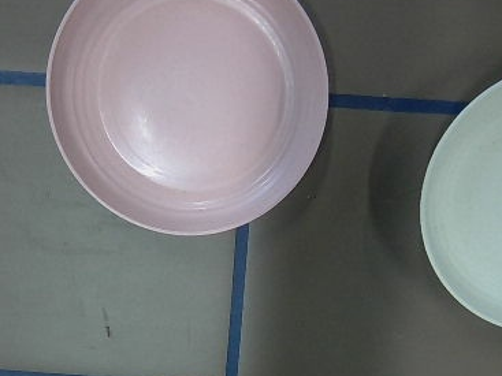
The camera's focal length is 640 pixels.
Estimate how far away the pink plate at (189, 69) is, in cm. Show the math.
Physical size: about 19.8 cm
Opposite edges: (47, 90), (327, 90)
Size in the image = 327 - 47 = 280 px
Depth = focal length * physical size / size in the image = 640 * 19.8 / 280 = 45.3 cm
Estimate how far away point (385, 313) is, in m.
0.507
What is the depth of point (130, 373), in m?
0.521
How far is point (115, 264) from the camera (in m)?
0.500
